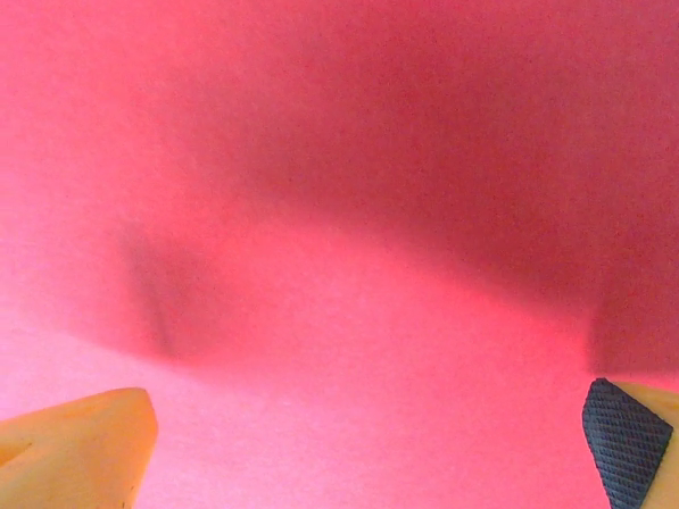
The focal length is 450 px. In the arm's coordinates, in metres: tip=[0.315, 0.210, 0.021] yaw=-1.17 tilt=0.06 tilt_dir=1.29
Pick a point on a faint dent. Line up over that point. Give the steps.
Faint dent: pixel (154, 305)
Where the gripper would land: (374, 366)
Gap right in the image ≈ -0.049 m
Gap up in the image ≈ 0.017 m
Image right, in the arm's axes = (cos(yaw), sin(yaw)) = (cos(-1.17), sin(-1.17)) = (0.390, -0.921)
Image up, in the arm's axes = (-sin(yaw), cos(yaw)) = (0.921, 0.390)
Move = gap right × image right + gap up × image up = -0.049 × (0.390, -0.921) + 0.017 × (0.921, 0.390) = (-0.003, 0.052) m
New position = tip + move = (0.315, 0.210) + (-0.003, 0.052) = (0.312, 0.262) m
Length of the move = √((-0.003)² + 0.052²) = 0.052 m
Lined up before moving (within 0.02 m)? 0.052 ≥ 0.02, so no
